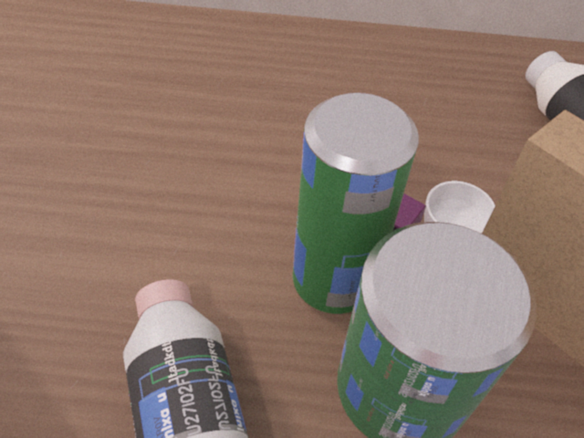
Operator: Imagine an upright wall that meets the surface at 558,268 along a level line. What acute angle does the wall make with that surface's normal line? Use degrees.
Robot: 90°
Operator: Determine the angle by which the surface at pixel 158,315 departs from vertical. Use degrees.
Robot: 57°
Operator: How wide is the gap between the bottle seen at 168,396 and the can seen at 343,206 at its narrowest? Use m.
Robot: 0.058 m
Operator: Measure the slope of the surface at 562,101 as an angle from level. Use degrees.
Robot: 67°
